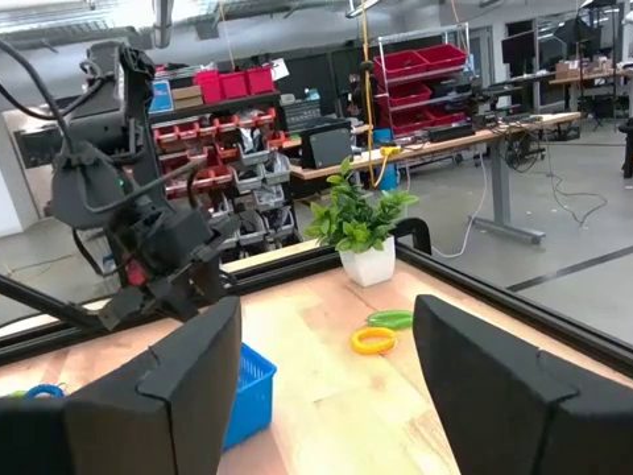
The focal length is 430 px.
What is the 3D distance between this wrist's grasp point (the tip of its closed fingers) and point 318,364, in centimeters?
38.4

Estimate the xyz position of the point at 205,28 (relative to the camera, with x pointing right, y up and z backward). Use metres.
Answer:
(-1.220, 2.281, -4.515)

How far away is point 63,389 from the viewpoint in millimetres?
499

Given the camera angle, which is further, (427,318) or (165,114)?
(165,114)

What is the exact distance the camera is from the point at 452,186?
14.690 ft

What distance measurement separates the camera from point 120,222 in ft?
1.289

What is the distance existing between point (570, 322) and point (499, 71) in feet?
17.846

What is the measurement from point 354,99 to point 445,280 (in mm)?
4625

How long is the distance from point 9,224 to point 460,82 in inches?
220.39

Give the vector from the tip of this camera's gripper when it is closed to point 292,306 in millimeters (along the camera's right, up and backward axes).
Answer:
(-39, -83, -513)

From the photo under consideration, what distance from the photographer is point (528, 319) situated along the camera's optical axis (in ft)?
1.555

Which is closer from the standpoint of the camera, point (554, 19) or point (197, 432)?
point (197, 432)

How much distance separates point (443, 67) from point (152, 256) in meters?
5.420

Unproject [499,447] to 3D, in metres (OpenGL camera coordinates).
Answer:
(0.030, -0.035, -0.072)

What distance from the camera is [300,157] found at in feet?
8.529

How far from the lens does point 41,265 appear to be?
352.4cm

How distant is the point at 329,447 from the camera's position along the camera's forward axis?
0.356 m

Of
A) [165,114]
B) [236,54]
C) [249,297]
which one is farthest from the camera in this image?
[236,54]

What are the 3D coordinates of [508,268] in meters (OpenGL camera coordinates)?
(1.118, -0.181, -2.571)

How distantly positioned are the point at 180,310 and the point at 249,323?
0.572 ft

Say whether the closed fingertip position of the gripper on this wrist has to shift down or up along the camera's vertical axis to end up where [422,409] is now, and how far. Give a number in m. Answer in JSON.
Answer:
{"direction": "down", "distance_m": 0.134}

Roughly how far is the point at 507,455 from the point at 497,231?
3.302 meters

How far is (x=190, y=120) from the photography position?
85.88 inches

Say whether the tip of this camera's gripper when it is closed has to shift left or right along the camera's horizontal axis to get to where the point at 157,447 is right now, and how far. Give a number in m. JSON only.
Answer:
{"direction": "left", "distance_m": 0.022}

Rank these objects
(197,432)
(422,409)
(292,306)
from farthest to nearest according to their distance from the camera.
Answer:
(292,306), (422,409), (197,432)

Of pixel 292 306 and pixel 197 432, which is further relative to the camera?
pixel 292 306

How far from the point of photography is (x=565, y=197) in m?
3.564
